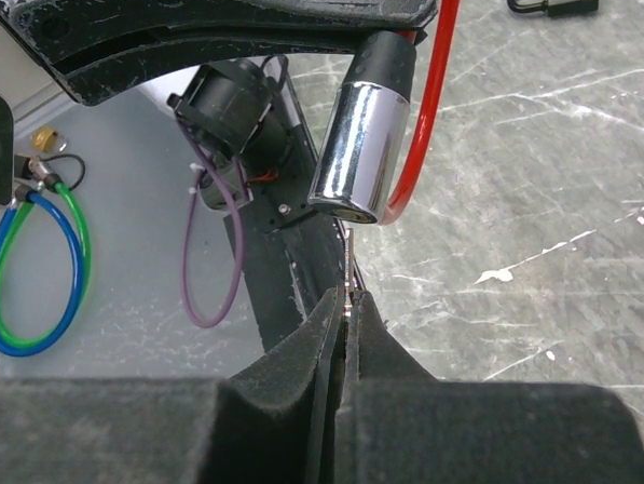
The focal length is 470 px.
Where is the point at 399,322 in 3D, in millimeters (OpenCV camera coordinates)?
(76, 77, 447)

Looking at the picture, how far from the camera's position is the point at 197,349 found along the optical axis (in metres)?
0.532

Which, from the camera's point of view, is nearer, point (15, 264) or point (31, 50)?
point (31, 50)

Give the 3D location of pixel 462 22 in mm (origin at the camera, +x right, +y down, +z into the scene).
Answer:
(158, -248, 512)

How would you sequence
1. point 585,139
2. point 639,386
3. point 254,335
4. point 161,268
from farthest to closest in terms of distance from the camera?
point 161,268, point 254,335, point 585,139, point 639,386

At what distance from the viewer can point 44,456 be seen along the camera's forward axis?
0.106ft

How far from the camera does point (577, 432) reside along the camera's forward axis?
3.0cm

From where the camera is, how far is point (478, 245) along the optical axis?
0.436 metres

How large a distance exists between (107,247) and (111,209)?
2.15 inches

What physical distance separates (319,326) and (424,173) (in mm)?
398

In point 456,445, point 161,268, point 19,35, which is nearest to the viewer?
point 456,445

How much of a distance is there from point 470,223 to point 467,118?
115mm

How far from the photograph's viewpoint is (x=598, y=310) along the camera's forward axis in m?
0.377

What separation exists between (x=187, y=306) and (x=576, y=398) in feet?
1.807

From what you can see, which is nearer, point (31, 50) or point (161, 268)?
point (31, 50)

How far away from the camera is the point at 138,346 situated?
1.865 feet

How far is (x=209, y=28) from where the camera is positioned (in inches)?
6.26

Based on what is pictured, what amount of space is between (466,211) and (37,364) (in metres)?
0.564

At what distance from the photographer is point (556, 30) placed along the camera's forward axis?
1.513 feet

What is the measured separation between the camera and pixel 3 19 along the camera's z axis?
14.8 centimetres

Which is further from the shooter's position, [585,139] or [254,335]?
[254,335]

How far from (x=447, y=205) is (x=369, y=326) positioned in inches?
14.74

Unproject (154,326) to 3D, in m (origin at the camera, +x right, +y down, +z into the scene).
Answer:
(-0.193, 0.099, 0.566)
